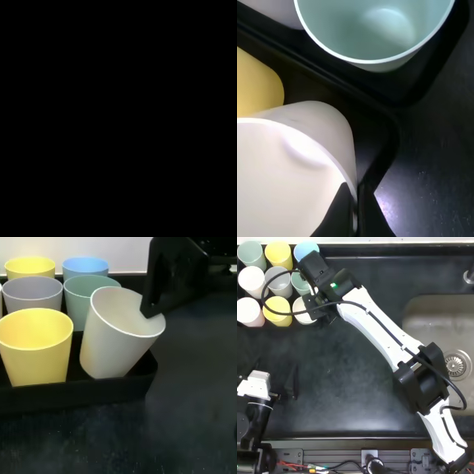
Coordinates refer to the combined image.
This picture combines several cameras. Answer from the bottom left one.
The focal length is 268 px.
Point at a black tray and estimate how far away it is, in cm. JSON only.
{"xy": [84, 391], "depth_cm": 26.6}
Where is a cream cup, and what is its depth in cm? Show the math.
Pixel: (118, 342)
Endpoints: (88, 311), (140, 357)
Apparent size = √((140 - 88)² + (357 - 311)²) = 69 px
Actual size ≈ 6.9 cm
Distance = focal length · actual size / apparent size = 268 · 6.9 / 69 = 26.8 cm
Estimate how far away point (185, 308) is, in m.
0.516
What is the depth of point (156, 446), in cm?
25.0
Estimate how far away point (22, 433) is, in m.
0.252
